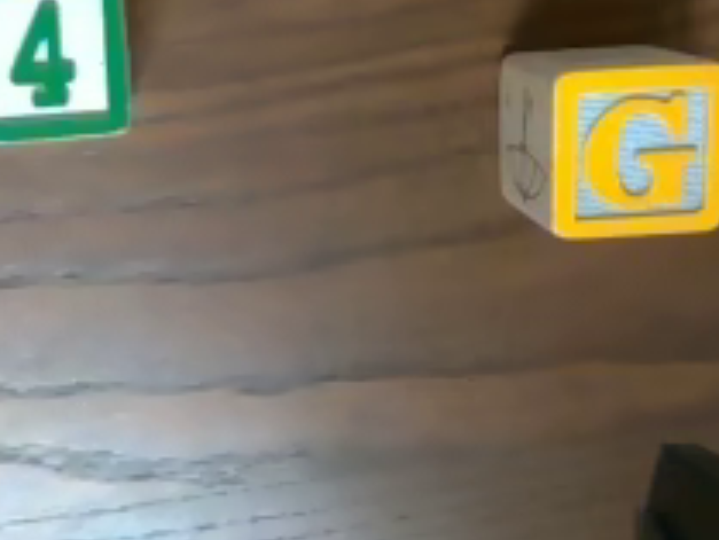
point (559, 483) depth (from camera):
10.4 in
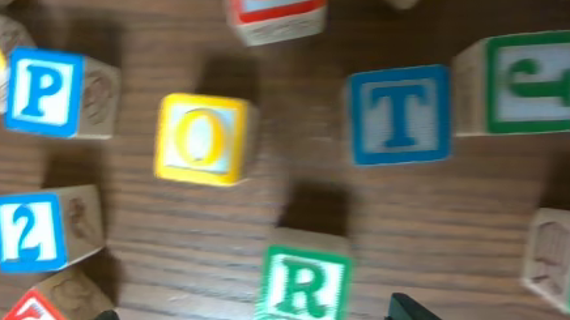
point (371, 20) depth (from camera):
6.7 in
